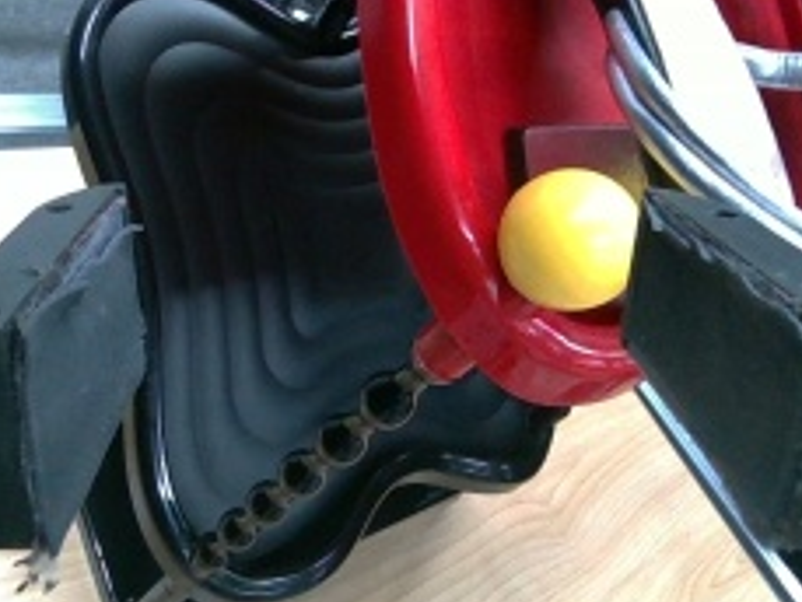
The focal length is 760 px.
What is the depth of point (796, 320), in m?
0.07
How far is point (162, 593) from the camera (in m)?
0.36
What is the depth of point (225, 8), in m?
0.39
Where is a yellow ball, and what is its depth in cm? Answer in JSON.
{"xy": [565, 239], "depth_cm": 16.3}
